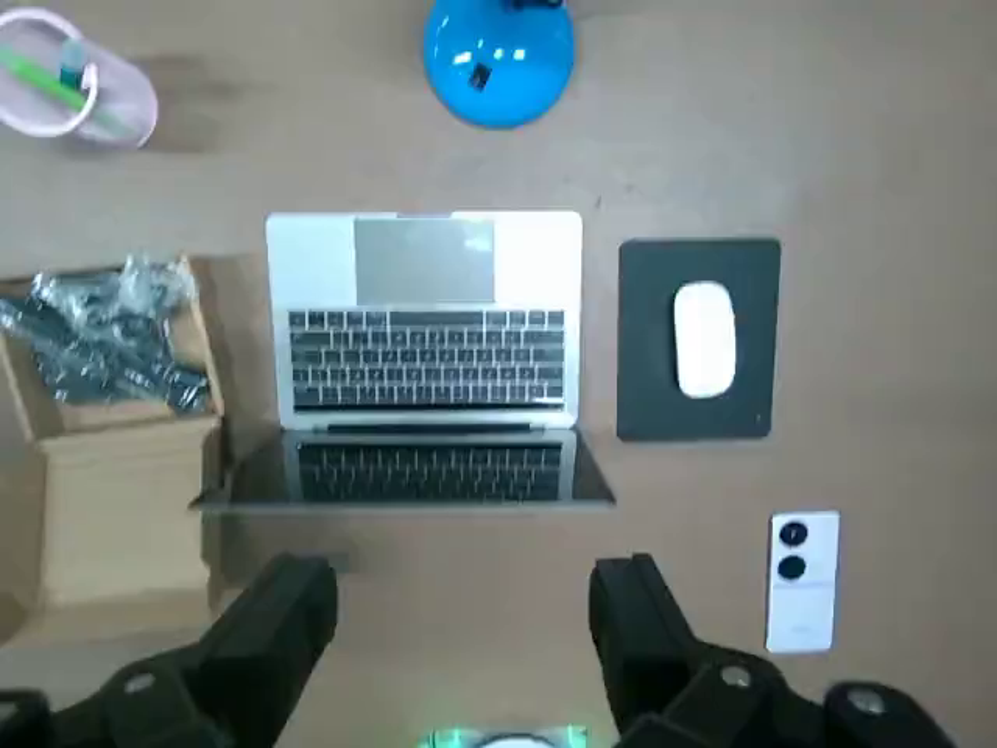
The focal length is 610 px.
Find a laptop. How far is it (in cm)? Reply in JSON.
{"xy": [427, 331], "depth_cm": 60.4}
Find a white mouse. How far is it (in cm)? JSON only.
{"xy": [704, 310], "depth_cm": 58.7}
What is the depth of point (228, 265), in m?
0.591
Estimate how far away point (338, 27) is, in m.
0.553
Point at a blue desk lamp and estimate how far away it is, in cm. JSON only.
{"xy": [500, 55], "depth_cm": 55.1}
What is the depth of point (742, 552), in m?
0.660
